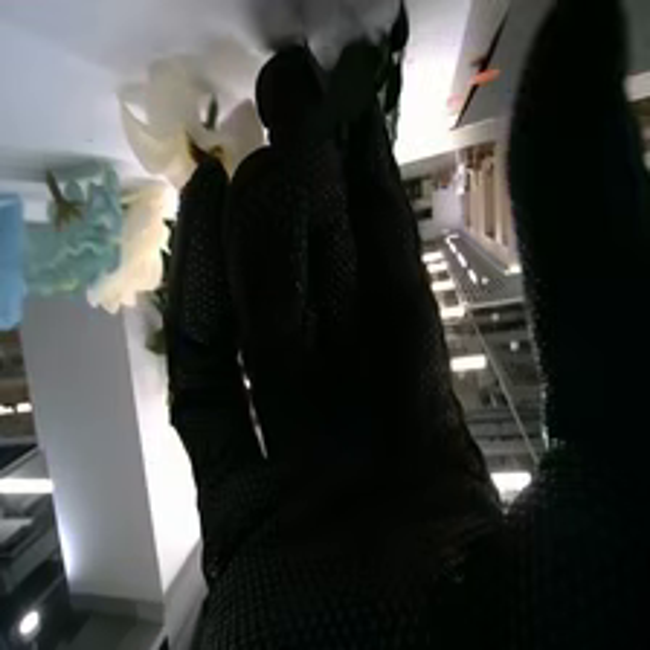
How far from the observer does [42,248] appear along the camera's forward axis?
15.1 centimetres

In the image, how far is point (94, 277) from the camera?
15.7cm

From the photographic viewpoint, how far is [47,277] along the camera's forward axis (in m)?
0.150

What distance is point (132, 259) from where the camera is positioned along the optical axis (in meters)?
0.219

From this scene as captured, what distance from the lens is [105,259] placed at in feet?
0.520

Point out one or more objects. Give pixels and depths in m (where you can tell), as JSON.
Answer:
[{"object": "teal flower", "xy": [73, 239], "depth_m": 0.151}, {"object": "cream flower", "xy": [181, 123]}]

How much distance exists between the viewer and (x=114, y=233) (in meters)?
0.159

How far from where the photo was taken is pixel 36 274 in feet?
0.491

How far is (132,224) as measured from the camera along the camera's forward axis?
0.706ft
